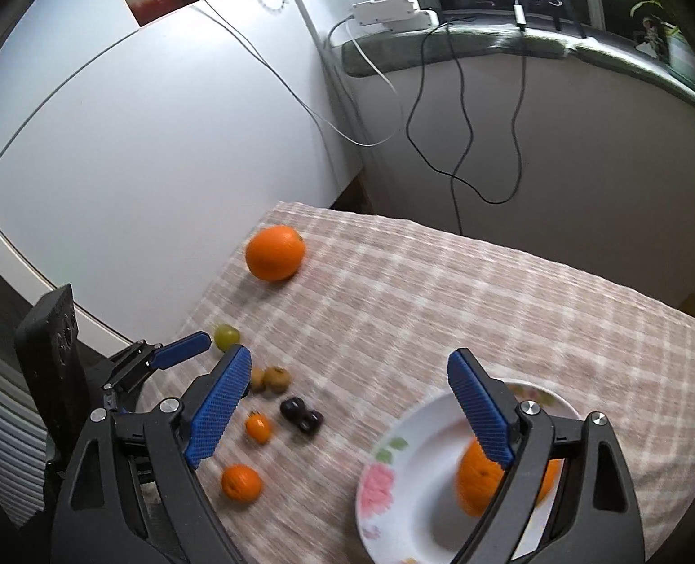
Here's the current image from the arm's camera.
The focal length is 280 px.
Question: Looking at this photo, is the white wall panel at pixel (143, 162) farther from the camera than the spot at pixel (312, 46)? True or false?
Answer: false

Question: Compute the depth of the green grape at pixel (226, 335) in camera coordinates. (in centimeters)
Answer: The distance from the camera to the green grape at pixel (226, 335) is 30.0 centimeters.

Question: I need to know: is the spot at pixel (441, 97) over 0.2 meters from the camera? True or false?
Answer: true

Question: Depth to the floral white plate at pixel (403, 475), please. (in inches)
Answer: From the lens, the floral white plate at pixel (403, 475) is about 6.6 inches away.

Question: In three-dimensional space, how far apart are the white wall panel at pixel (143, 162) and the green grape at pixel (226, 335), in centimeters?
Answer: distance from the white wall panel at pixel (143, 162) to the green grape at pixel (226, 335) is roughly 26.2 centimeters

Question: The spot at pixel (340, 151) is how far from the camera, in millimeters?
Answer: From the viewpoint of this photo, the spot at pixel (340, 151) is 593 millimeters away.

